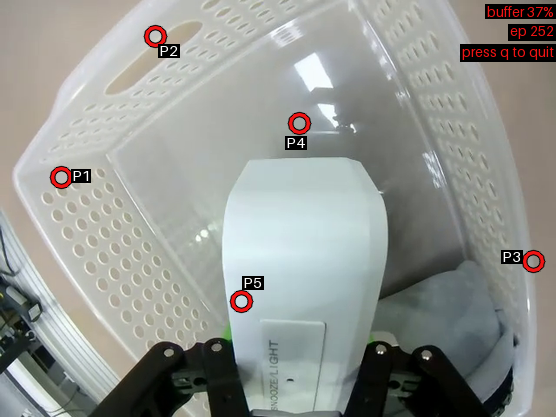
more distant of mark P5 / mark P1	mark P1
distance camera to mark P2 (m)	0.103
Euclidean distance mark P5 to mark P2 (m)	0.104
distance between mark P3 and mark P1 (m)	0.315
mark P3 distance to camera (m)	0.169
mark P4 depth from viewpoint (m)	0.169
